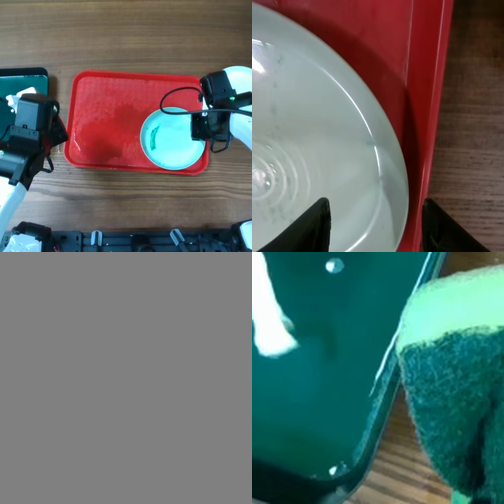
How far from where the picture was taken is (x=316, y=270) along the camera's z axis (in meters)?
0.27

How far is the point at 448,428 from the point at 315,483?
0.18 m

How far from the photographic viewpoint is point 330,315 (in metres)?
0.26

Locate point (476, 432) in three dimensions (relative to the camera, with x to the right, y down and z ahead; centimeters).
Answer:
(1.5, 0.9, 8.3)

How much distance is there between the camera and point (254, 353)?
0.874 feet

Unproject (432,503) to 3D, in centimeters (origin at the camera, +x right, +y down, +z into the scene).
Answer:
(2.6, 5.8, 25.8)

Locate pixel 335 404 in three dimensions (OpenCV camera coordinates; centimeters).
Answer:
(-1.8, 1.2, 26.1)

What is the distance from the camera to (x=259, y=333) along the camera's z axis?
10.49 inches

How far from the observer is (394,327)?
0.26 m

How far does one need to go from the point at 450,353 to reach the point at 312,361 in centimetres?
19.3

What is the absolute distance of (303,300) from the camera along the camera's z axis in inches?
10.42

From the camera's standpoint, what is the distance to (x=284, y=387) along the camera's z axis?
0.26 metres

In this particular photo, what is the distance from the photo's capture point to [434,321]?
75 mm

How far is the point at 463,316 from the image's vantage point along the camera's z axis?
7.3cm
